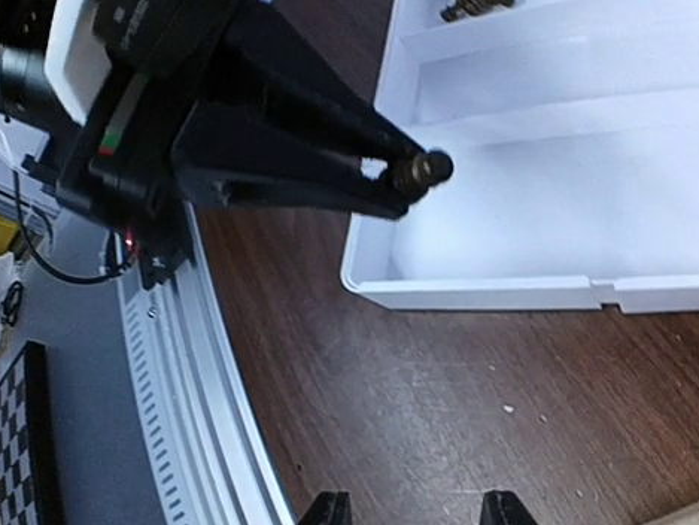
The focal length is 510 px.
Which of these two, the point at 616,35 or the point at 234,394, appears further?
the point at 234,394

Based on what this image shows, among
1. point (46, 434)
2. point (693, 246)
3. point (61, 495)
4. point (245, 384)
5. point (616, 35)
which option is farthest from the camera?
point (46, 434)

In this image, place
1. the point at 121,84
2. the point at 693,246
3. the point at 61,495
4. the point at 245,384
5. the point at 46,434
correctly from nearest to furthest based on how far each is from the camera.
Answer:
the point at 121,84 → the point at 693,246 → the point at 245,384 → the point at 61,495 → the point at 46,434

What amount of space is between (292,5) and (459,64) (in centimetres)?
26.3

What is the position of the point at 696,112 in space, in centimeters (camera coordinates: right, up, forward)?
(18.6, 8.1, 21.8)

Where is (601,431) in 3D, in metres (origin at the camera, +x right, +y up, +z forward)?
(0.119, -0.083, 0.213)

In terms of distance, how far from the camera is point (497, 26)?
30.1 centimetres

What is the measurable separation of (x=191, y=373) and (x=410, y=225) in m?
0.217

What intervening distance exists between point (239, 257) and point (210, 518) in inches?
8.04

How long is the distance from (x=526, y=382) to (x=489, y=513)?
17.1 centimetres

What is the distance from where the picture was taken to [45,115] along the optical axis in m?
0.145

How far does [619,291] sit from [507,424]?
0.092 metres

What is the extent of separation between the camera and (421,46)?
33.7 centimetres

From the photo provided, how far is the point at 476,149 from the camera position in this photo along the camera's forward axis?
0.302 metres

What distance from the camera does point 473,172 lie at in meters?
0.298

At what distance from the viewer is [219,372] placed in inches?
14.69

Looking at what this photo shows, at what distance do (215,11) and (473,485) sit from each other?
244 mm

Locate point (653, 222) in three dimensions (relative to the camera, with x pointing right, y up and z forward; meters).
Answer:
(0.154, 0.020, 0.224)

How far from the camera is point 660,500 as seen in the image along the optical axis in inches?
7.26

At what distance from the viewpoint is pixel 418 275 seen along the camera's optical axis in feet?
0.973

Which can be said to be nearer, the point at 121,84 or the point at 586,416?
the point at 121,84

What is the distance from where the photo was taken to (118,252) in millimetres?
530

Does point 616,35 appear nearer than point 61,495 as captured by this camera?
Yes
